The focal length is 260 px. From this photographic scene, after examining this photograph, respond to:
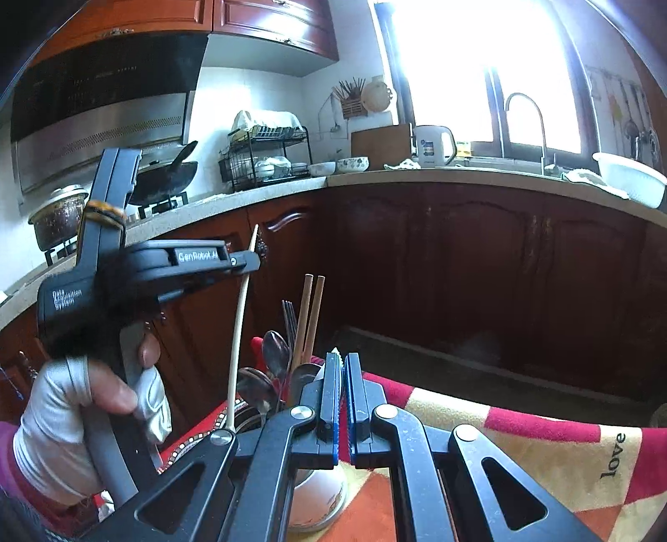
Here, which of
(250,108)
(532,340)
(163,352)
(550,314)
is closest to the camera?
(163,352)

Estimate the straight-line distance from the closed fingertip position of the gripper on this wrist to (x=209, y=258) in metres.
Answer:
0.091

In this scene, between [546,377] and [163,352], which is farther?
[546,377]

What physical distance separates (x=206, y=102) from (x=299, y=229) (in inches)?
36.50

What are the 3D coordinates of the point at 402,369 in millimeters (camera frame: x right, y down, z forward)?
(279, 308, 1019)

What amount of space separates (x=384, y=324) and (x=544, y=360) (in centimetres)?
72.4

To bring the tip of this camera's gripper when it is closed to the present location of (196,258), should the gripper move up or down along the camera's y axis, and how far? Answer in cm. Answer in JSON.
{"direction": "up", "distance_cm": 5.6}

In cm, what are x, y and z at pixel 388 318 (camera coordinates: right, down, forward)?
(23.3, 10.1, 112.0)

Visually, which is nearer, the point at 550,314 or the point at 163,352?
the point at 163,352

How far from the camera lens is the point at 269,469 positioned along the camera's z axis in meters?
0.054

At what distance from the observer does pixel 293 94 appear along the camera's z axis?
4.392 feet

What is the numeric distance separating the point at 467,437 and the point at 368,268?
1010mm

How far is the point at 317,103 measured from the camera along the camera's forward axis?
137.7 centimetres

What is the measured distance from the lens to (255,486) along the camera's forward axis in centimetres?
4.8

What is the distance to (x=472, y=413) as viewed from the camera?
0.230 meters

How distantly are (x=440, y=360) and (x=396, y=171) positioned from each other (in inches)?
30.47

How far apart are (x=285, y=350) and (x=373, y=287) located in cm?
91.7

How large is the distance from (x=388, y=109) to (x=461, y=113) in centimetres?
41.6

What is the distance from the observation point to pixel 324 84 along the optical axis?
4.206ft

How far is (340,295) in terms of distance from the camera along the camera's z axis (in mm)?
1218

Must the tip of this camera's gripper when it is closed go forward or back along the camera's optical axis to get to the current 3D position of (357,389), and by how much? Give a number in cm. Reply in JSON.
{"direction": "back", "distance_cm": 3.5}

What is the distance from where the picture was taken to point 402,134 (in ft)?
3.834

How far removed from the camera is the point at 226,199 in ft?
2.163

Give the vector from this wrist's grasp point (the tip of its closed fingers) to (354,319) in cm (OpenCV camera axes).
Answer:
(9.3, 8.1, 111.4)

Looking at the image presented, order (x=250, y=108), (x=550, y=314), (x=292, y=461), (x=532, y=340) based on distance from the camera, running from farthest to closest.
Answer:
(x=250, y=108) > (x=532, y=340) > (x=550, y=314) > (x=292, y=461)

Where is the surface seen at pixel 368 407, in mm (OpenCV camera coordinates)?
(12, 39, 84)

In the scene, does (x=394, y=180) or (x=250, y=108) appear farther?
(x=250, y=108)
